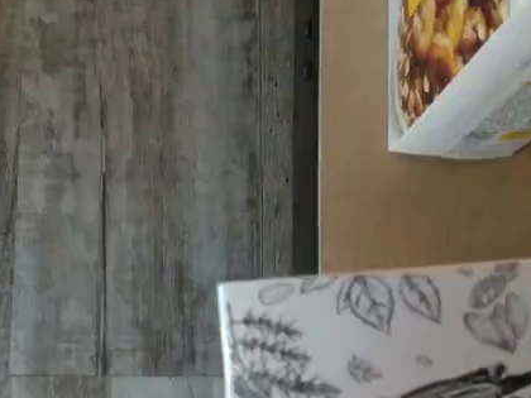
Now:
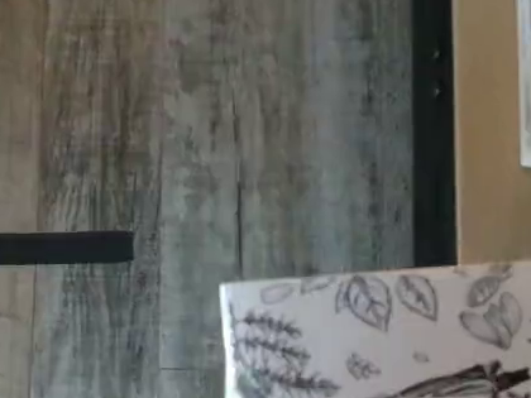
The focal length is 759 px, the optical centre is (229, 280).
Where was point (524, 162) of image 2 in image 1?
[390, 147]
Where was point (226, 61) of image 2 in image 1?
[94, 41]
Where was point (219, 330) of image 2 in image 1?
[78, 333]
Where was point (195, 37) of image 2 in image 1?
[59, 15]
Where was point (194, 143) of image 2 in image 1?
[55, 130]
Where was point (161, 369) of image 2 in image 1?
[10, 376]
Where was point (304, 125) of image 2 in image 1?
[177, 111]
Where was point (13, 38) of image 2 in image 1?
out of view
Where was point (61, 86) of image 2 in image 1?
out of view
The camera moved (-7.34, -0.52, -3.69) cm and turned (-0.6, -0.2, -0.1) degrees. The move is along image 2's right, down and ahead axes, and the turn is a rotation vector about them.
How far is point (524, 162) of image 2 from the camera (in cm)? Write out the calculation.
Same point in image 1: (390, 147)
Lens distortion: small
Corrected for the turn = (390, 147) rotated by (0.6, 0.2, 0.1) degrees = (393, 139)
Parallax in x = 393 - 524 = -131 px
Pixels from centre = 393 - 229 = 164 px
Depth = (focal length * move right - pixels from centre * move ahead) / parallax = (759 * (-7.34) - 164 * (-3.69)) / (-131) = (-5571.06 - (-605.16)) / (-131) = -4965.9 / (-131) = 37.9 cm
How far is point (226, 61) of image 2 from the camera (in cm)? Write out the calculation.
Same point in image 1: (94, 41)
Lens distortion: small
Corrected for the turn = (94, 41) rotated by (0.6, 0.2, 0.1) degrees = (97, 32)
Parallax in x = 97 - 226 = -129 px
Pixels from centre = 97 - 229 = -132 px
Depth = (focal length * move right - pixels from centre * move ahead) / parallax = (759 * (-7.34) - (-132) * (-3.69)) / (-129) = (-5571.06 - 487.08) / (-129) = -6058.14 / (-129) = 47.0 cm
